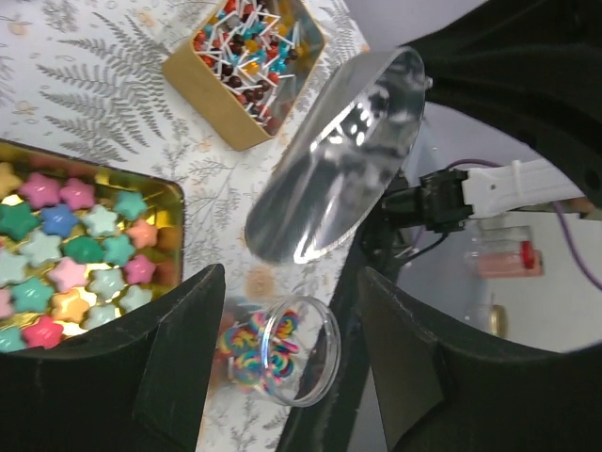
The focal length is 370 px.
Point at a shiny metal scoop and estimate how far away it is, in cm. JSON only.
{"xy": [352, 143], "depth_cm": 16.3}
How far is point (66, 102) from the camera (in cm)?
27.4
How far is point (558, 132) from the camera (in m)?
0.140
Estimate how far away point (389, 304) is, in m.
0.102
